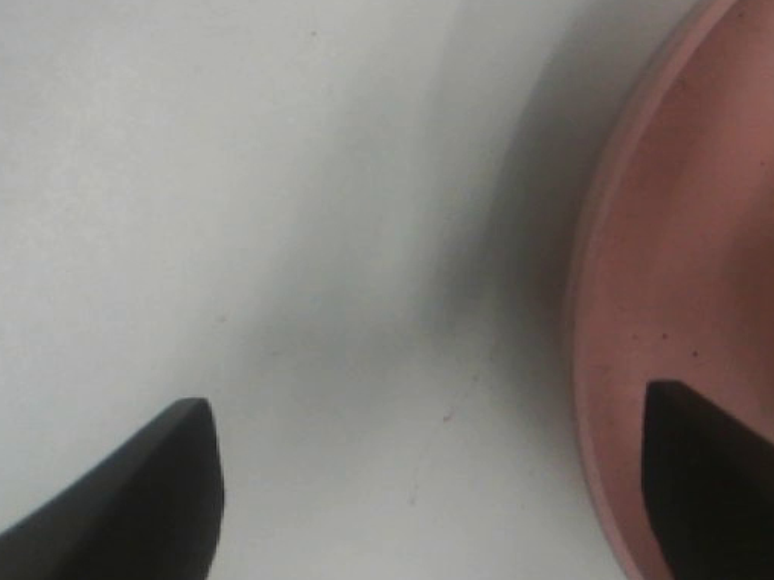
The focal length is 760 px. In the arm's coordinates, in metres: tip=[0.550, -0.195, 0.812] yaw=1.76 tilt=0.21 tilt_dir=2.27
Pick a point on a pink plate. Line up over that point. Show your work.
Pink plate: pixel (751, 142)
Where the gripper would land: (366, 311)
Gap right in the image ≈ 0.091 m
Gap up in the image ≈ 0.040 m
Image right, in the arm's axes = (cos(yaw), sin(yaw)) = (cos(1.76), sin(1.76)) = (-0.188, 0.982)
Image up, in the arm's axes = (-sin(yaw), cos(yaw)) = (-0.982, -0.188)
Move = gap right × image right + gap up × image up = 0.091 × (-0.188, 0.982) + 0.040 × (-0.982, -0.188) = (-0.056, 0.082) m
New position = tip + move = (0.550, -0.195) + (-0.056, 0.082) = (0.494, -0.113) m
Distance to move = √((-0.056)² + 0.082²) = 0.099 m
Lined up before the move (within 0.02 m)? 0.099 ≥ 0.02, so no
